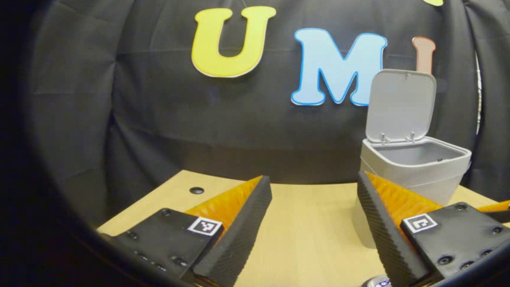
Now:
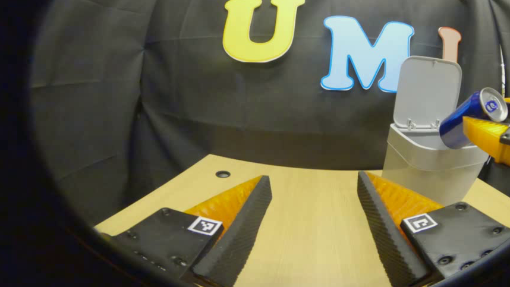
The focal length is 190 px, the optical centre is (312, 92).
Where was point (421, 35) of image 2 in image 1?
[394, 46]
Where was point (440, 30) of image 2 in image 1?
[414, 40]
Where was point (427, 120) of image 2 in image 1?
[401, 133]
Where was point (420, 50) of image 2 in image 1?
[393, 61]
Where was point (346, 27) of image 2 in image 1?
[318, 40]
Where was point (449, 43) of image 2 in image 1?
[423, 53]
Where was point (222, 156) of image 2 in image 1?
[195, 172]
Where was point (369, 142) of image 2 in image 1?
[341, 158]
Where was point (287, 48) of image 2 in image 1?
[256, 62]
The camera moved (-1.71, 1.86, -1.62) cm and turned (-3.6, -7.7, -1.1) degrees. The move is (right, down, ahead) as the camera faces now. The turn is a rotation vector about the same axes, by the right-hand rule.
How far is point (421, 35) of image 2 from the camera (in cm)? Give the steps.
Match in image 1: (394, 46)
Lens distortion: too large to triangulate
Estimated depth ~ 74.6 cm
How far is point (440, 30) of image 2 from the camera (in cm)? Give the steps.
Match in image 1: (414, 40)
Lens distortion: too large to triangulate
Estimated depth ~ 72.2 cm
